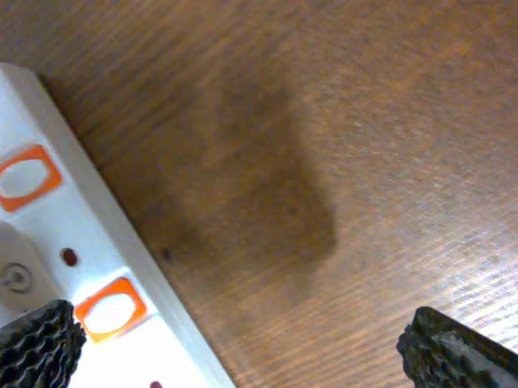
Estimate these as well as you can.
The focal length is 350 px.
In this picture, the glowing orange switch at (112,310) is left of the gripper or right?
left

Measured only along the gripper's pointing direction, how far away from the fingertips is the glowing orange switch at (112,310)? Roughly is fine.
2cm

